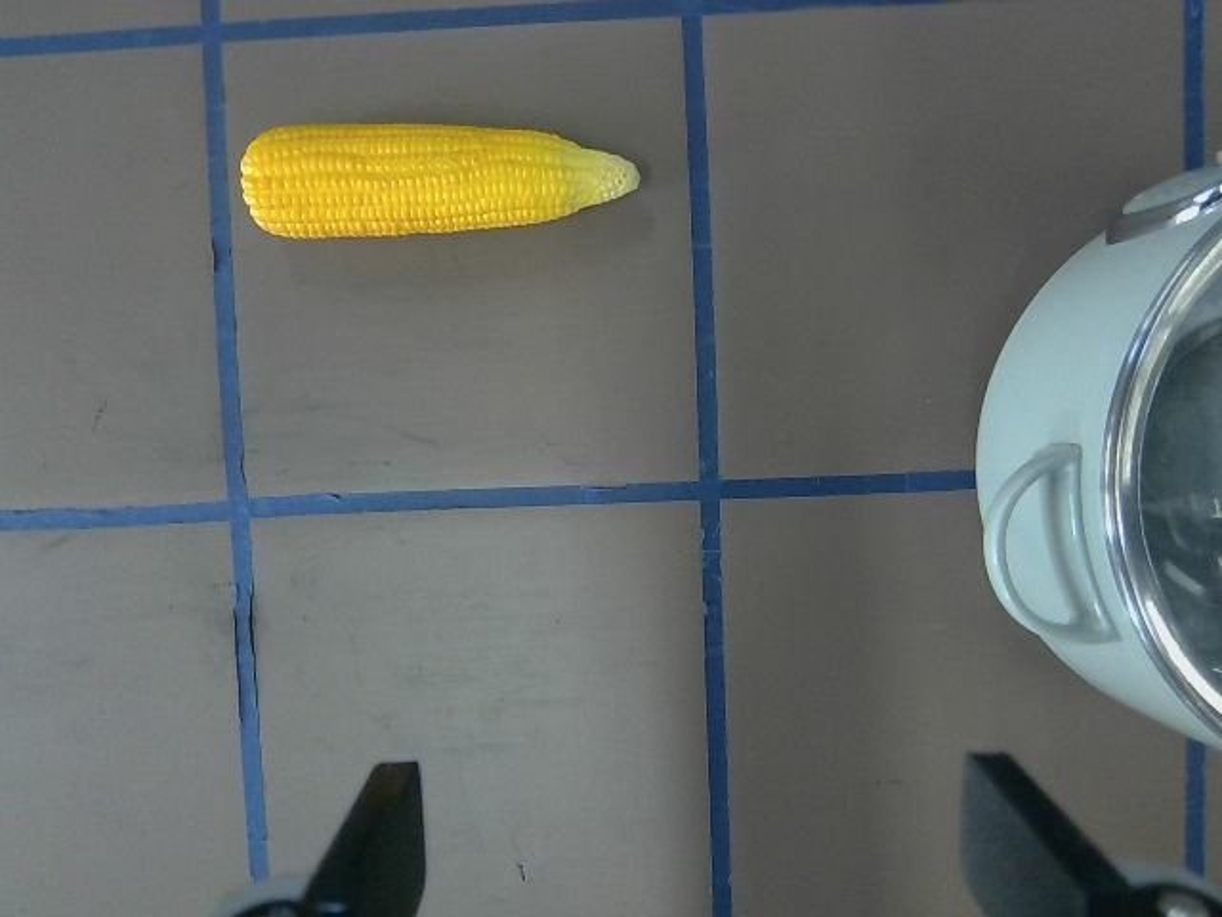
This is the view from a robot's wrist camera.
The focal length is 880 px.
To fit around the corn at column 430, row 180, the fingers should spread 48 millimetres.
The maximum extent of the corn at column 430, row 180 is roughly 182 millimetres.
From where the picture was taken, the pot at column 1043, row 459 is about 328 millimetres away.
